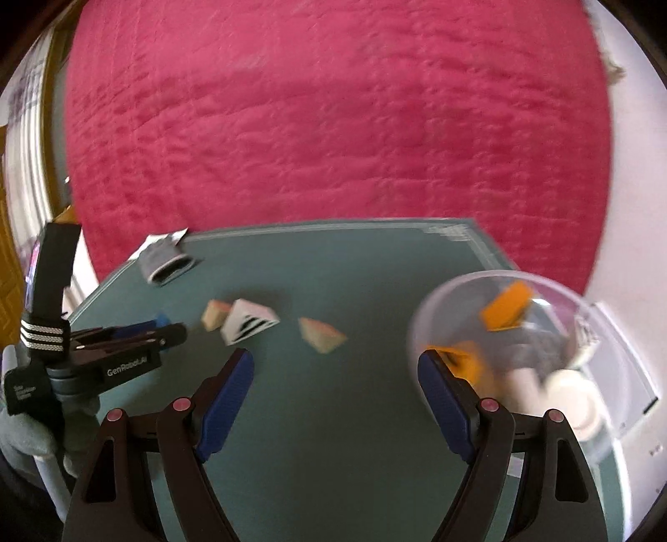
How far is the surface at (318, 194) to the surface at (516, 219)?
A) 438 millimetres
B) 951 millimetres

A

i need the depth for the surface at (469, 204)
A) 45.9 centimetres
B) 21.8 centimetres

A

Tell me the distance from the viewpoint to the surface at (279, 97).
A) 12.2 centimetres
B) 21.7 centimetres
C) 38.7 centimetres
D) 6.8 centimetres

C

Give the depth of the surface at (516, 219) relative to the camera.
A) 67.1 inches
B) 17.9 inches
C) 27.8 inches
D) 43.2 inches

B

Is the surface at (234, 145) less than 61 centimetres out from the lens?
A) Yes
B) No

A

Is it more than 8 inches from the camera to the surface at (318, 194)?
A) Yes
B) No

A

